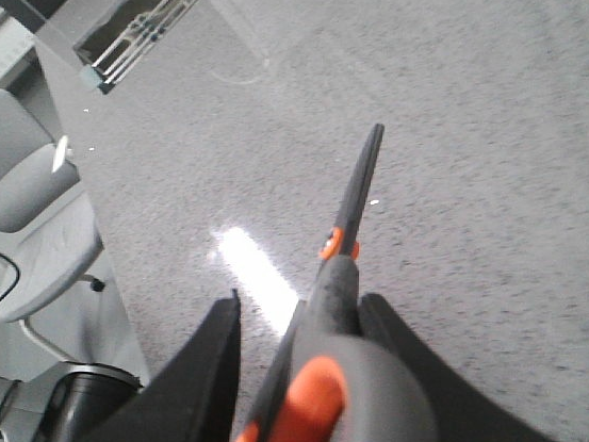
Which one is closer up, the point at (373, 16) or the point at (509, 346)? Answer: point at (509, 346)
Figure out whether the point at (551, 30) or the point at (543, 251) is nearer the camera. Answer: point at (543, 251)
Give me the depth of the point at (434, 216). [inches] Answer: 15.5
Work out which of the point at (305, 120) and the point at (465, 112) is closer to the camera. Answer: point at (465, 112)
